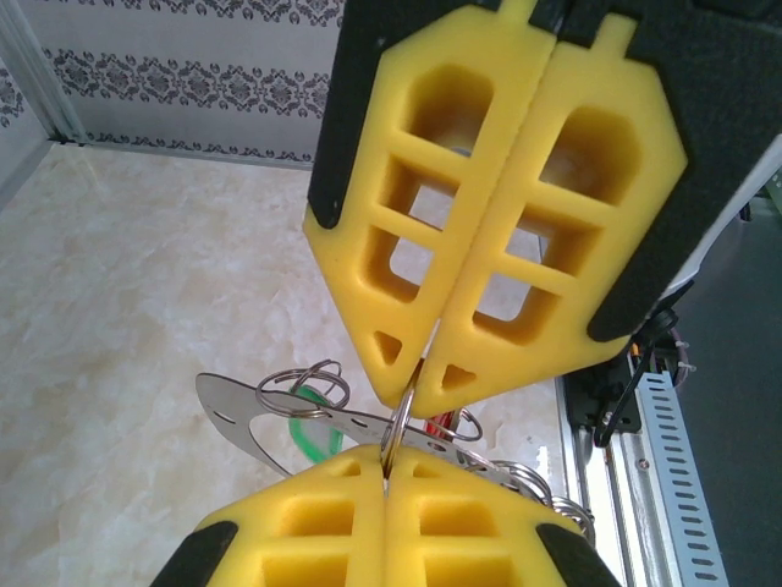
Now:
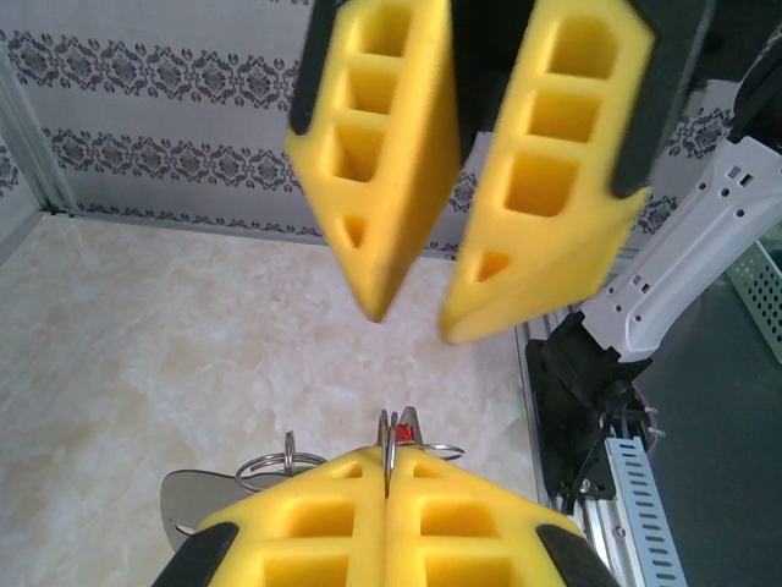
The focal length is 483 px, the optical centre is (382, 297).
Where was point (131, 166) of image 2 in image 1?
[138, 91]
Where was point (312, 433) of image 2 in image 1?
[331, 363]
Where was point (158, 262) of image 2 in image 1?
[171, 192]
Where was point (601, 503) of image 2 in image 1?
[625, 436]
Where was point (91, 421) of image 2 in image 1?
[111, 350]
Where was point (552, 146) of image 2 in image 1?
moved
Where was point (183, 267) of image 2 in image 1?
[197, 197]
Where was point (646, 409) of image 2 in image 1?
[678, 343]
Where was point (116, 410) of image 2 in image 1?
[135, 340]
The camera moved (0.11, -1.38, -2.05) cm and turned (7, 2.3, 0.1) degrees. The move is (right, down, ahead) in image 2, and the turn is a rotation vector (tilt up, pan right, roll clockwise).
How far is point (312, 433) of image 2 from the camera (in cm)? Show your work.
In image 1: (331, 363)
Lens distortion: small
Without the rotation = (331, 363) rotated by (-7, -2.3, -0.1) degrees = (310, 425)
Parallax in y = 425 − 433 = -8 px, too small to triangulate
Estimated depth ≈ 51.8 cm
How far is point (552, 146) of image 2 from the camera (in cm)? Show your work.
In image 1: it moved, so can't triangulate
Estimated depth ≈ 7.9 cm
